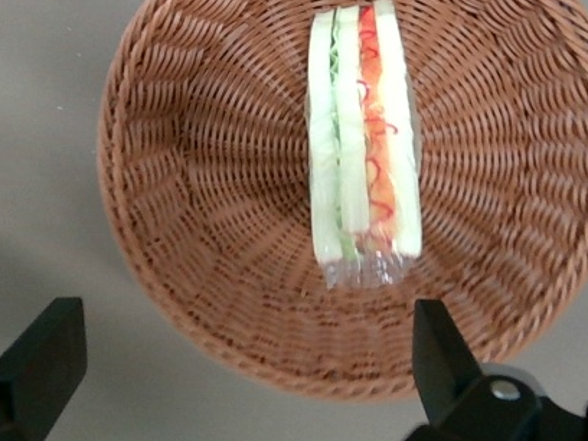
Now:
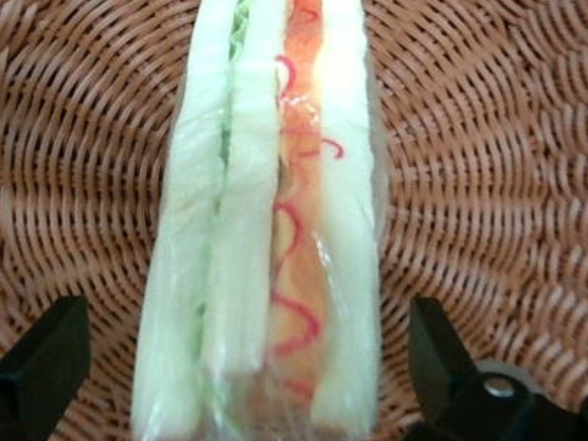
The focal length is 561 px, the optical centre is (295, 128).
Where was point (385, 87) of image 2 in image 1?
[419, 83]
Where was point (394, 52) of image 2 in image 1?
[423, 61]
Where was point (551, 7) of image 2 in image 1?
[518, 27]
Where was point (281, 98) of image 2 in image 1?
[363, 104]
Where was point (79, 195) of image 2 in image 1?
[237, 161]
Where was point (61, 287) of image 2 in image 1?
[229, 217]
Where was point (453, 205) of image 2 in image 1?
[466, 151]
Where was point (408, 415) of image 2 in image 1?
[447, 282]
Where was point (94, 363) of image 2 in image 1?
[252, 262]
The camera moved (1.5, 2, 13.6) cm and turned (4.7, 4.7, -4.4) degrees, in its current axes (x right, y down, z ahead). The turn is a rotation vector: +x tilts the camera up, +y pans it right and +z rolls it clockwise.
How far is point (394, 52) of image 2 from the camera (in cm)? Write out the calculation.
Match in image 1: (423, 61)
Lens distortion: small
With the camera's turn undone = (423, 61) rotated by (-4.7, -4.7, 4.4) degrees = (378, 116)
Shift in y = 116 - 52 = 64 px
Pixels from centre = 116 - 128 = -12 px
Depth = (focal length * move down - pixels from centre * move ahead) / shift = (561 * 2 - (-12) * 13.6) / 64 = (1122 - (-163.2)) / 64 = 1285.2 / 64 = 20.1 cm
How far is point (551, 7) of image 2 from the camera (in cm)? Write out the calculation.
Match in image 1: (518, 27)
Lens distortion: small
With the camera's turn undone = (518, 27) rotated by (-4.7, -4.7, 4.4) degrees = (469, 91)
Shift in y = 91 - 7 = 84 px
Pixels from centre = 91 - 128 = -37 px
Depth = (focal length * move down - pixels from centre * move ahead) / shift = (561 * 2 - (-37) * 13.6) / 84 = (1122 - (-503.2)) / 84 = 1625.2 / 84 = 19.3 cm
